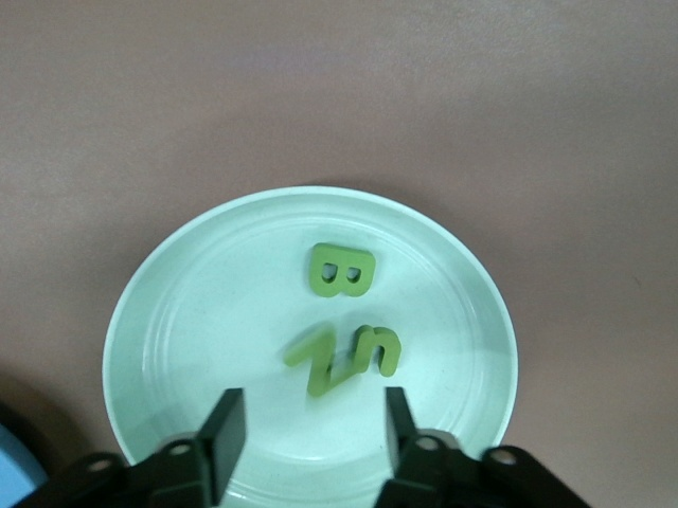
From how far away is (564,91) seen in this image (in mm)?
197

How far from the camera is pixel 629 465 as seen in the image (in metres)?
0.25

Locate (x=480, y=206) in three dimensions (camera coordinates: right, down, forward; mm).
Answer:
(71, -25, 210)

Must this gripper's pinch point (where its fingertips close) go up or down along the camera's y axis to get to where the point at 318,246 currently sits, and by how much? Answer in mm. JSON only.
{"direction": "up", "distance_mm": 64}

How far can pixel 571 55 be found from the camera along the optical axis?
19.3cm

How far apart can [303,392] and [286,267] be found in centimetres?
7.2

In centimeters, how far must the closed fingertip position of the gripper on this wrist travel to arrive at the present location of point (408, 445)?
5.7

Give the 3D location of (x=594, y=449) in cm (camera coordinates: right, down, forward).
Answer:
(15.5, 11.9, 24.8)

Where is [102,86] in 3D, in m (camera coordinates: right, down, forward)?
(-0.109, -0.078, 0.186)

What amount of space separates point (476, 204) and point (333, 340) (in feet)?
0.33

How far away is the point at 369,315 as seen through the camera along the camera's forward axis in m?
0.21

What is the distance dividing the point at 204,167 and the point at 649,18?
22.2 centimetres

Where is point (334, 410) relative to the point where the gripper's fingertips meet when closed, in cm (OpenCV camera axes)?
(0.7, 2.6, 6.4)

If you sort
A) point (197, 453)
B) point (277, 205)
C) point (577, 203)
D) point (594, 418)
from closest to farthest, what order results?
point (197, 453), point (277, 205), point (577, 203), point (594, 418)

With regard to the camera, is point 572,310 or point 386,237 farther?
point 572,310

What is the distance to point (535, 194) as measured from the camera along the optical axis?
209mm

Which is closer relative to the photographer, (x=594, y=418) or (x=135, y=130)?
(x=135, y=130)

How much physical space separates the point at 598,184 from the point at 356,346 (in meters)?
0.15

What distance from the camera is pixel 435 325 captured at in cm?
21.5

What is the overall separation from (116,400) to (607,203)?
0.877 ft

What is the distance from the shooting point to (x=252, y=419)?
0.23 metres

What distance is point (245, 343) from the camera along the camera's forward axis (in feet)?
0.71

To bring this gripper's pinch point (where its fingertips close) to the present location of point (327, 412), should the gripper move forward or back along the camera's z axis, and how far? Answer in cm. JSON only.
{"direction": "forward", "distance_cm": 6.5}

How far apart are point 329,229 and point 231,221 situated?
46 mm

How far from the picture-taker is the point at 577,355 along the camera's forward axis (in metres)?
0.23

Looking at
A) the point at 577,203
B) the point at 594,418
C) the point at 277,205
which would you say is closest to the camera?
the point at 277,205
